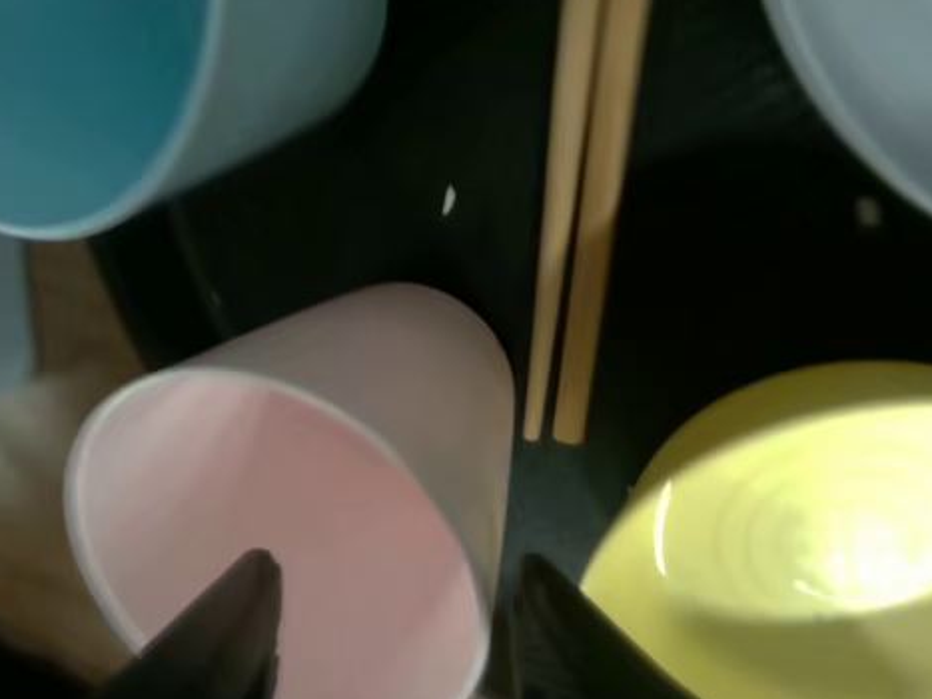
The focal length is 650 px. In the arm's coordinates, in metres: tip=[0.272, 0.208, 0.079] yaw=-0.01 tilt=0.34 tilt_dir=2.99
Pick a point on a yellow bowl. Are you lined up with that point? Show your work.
Yellow bowl: pixel (811, 570)
Going straight down, the gripper lands at: (484, 396)
Offset right in the image ≈ 0.080 m
Offset up in the image ≈ -0.043 m
Image right, in the arm's axes = (cos(yaw), sin(yaw)) = (cos(-0.01), sin(-0.01)) = (1.000, -0.010)
Image up, in the arm's axes = (-sin(yaw), cos(yaw)) = (0.010, 1.000)
Move = offset right × image right + offset up × image up = 0.080 × (1.000, -0.010) + (-0.043) × (0.010, 1.000) = (0.080, -0.044) m
Target = tip + move = (0.272, 0.208) + (0.080, -0.044) = (0.352, 0.164) m
Distance to move = √(0.080² + (-0.044)²) = 0.091 m
Lined up (within 0.02 m)? 0.091 ≥ 0.02, so no
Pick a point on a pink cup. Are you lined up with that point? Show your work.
Pink cup: pixel (346, 386)
Going straight down, the gripper lands at: (484, 396)
Offset right in the image ≈ -0.012 m
Offset up in the image ≈ 0.024 m
Image right, in the arm's axes = (cos(yaw), sin(yaw)) = (cos(-0.01), sin(-0.01)) = (1.000, -0.010)
Image up, in the arm's axes = (-sin(yaw), cos(yaw)) = (0.010, 1.000)
Move = offset right × image right + offset up × image up = -0.012 × (1.000, -0.010) + 0.024 × (0.010, 1.000) = (-0.012, 0.024) m
Target = tip + move = (0.272, 0.208) + (-0.012, 0.024) = (0.260, 0.232) m
Distance to move = √((-0.012)² + 0.024²) = 0.027 m
Lined up (within 0.02 m)? 0.027 ≥ 0.02, so no
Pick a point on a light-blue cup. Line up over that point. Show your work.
Light-blue cup: pixel (52, 100)
Going straight down, the gripper lands at: (484, 396)
Offset right in the image ≈ -0.069 m
Offset up in the image ≈ 0.065 m
Image right, in the arm's axes = (cos(yaw), sin(yaw)) = (cos(-0.01), sin(-0.01)) = (1.000, -0.010)
Image up, in the arm's axes = (-sin(yaw), cos(yaw)) = (0.010, 1.000)
Move = offset right × image right + offset up × image up = -0.069 × (1.000, -0.010) + 0.065 × (0.010, 1.000) = (-0.068, 0.066) m
Target = tip + move = (0.272, 0.208) + (-0.068, 0.066) = (0.204, 0.274) m
Distance to move = √((-0.068)² + 0.066²) = 0.095 m
Already lined up (within 0.02 m)? 0.095 ≥ 0.02, so no
